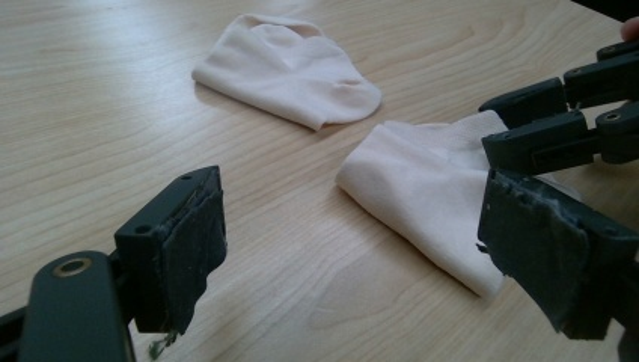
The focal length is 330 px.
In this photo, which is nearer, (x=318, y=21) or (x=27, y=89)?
(x=27, y=89)

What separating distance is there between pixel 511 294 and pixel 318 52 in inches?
6.95

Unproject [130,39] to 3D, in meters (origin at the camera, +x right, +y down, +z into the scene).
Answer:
(-0.128, -0.095, 0.219)

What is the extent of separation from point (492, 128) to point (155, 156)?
173 millimetres

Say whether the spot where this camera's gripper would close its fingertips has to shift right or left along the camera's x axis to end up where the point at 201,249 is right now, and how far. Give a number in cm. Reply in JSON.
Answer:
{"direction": "left", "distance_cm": 3.9}

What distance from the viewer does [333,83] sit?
19.7cm

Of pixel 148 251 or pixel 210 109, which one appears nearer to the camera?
pixel 148 251

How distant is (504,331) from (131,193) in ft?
0.54

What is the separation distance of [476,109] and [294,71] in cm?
12.4

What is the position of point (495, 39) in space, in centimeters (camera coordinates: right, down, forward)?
(16.0, -12.9, 29.6)

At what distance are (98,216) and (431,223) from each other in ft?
0.46

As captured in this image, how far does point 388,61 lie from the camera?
0.25 m

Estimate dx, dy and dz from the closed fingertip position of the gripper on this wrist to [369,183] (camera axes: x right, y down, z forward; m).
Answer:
(0.013, -0.007, 0.033)

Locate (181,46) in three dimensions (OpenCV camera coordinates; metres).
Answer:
(-0.094, -0.092, 0.222)

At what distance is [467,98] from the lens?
8.95 inches

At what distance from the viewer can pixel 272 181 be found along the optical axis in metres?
0.16

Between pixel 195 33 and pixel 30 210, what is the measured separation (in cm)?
15.9

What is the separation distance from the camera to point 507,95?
18.4 cm

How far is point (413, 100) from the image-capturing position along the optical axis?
0.22m

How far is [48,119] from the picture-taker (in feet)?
0.54

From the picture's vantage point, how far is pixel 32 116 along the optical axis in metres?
0.16

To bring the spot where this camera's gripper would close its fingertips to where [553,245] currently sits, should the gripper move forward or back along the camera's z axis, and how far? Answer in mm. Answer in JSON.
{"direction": "back", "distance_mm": 45}

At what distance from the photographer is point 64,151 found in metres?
0.15

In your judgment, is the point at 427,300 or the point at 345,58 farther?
the point at 345,58

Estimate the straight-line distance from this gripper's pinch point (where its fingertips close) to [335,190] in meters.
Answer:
0.05

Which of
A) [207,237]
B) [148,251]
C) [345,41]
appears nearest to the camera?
[148,251]

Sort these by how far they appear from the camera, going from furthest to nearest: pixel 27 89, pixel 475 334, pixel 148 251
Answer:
pixel 27 89 > pixel 475 334 > pixel 148 251
